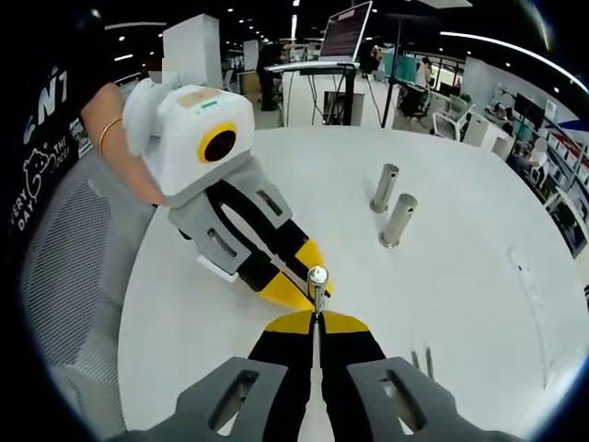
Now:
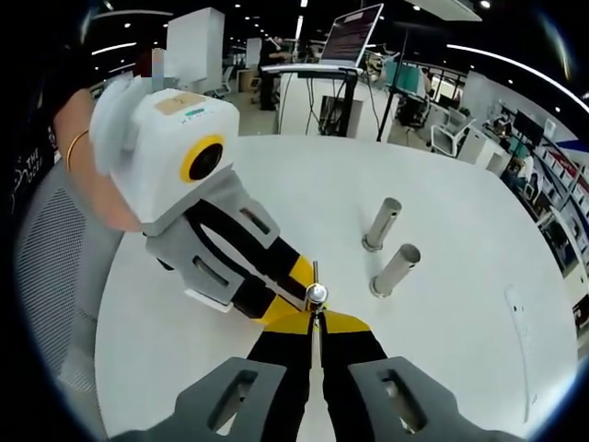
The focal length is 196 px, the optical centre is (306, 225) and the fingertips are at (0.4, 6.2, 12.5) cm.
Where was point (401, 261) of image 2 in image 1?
[402, 208]
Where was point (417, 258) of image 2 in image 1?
[414, 202]
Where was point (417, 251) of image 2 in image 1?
[413, 198]
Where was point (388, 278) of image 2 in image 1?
[394, 228]
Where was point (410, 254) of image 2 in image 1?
[408, 199]
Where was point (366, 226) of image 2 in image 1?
[371, 192]
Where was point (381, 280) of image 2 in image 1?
[388, 231]
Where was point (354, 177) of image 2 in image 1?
[359, 157]
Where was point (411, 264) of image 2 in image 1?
[410, 208]
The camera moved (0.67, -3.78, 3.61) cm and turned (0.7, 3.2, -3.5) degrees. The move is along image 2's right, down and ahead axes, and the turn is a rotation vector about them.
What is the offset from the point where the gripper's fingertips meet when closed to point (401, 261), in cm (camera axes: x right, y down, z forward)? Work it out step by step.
Match in image 1: (402, 208)
Lens distortion: too large to triangulate
Estimated depth ≈ 13.9 cm
Right of the camera ≈ 7.4 cm
Down from the camera ≈ 2.9 cm
Offset = (right, down, depth) - fingertips = (7.4, 2.9, 13.9) - (0.4, 6.2, 12.5) = (7.0, -3.3, 1.4) cm
Would the fingertips close on that exact spot? no
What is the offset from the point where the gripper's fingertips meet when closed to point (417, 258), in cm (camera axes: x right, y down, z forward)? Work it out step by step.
Match in image 1: (414, 202)
Lens distortion: too large to triangulate
Estimated depth ≈ 13.5 cm
Right of the camera ≈ 8.7 cm
Down from the camera ≈ 2.6 cm
Offset = (right, down, depth) - fingertips = (8.7, 2.6, 13.5) - (0.4, 6.2, 12.5) = (8.3, -3.6, 1.0) cm
Would the fingertips close on that exact spot? no
